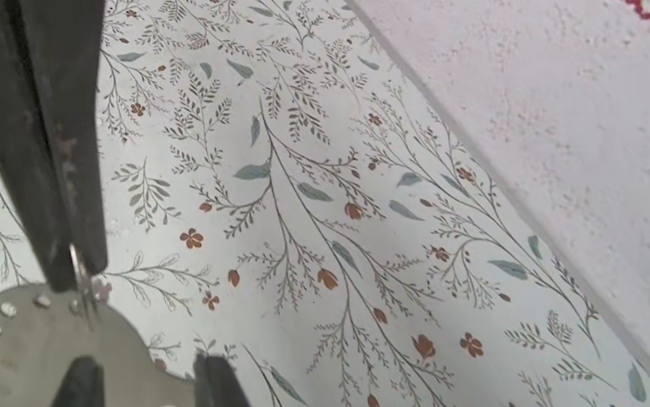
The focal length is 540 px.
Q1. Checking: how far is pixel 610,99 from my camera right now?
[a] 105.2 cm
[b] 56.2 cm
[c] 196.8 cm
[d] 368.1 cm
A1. b

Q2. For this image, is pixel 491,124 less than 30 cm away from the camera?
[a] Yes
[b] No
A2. b

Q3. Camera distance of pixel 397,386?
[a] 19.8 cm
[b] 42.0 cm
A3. b

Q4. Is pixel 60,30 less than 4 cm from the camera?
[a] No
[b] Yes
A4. a

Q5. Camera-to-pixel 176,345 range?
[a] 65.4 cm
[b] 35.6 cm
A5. b

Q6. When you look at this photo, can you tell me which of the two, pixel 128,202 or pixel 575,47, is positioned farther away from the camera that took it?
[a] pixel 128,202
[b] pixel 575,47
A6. b

